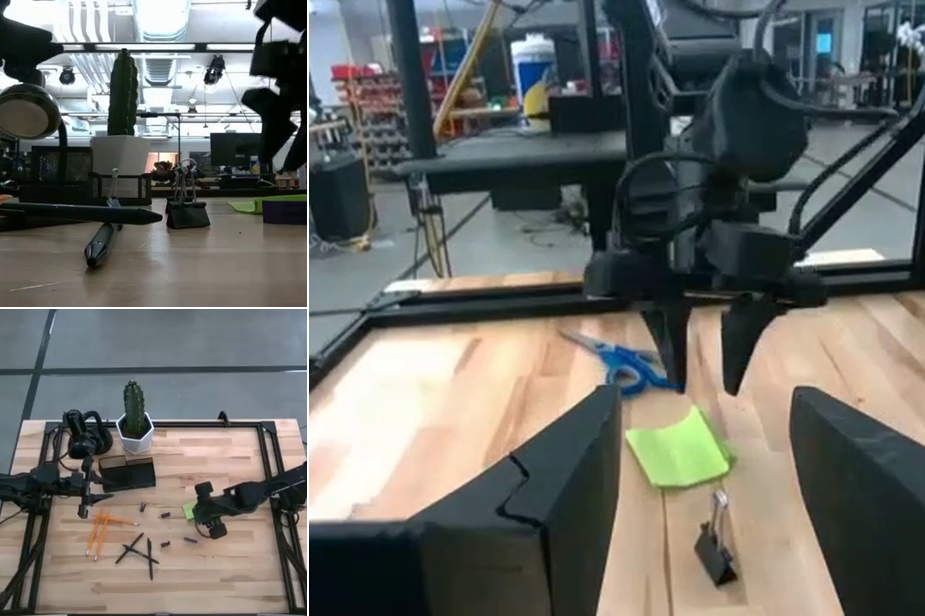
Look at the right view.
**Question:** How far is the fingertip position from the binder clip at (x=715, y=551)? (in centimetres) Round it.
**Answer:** 27 cm

